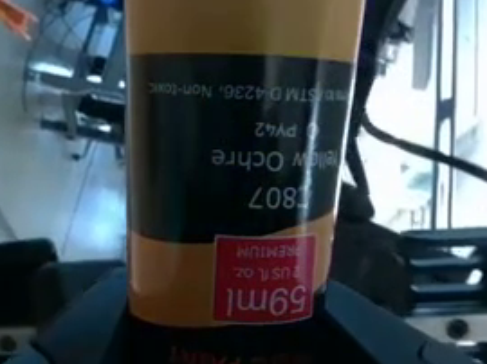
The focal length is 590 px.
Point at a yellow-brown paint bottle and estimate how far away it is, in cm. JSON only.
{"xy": [244, 4], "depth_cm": 7.3}
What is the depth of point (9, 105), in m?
3.242
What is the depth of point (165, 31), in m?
0.077
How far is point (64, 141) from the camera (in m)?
4.463
